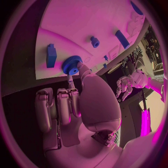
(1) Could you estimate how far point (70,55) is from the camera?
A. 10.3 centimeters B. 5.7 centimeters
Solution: A
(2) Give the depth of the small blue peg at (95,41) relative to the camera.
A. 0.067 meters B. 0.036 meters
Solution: A
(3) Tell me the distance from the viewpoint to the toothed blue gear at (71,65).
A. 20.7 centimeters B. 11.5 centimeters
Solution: B
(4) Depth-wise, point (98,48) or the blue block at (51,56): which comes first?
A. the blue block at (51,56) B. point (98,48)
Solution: A
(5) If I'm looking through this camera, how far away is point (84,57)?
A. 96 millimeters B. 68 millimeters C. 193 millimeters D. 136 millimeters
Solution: D
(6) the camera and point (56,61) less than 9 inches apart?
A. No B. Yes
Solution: B
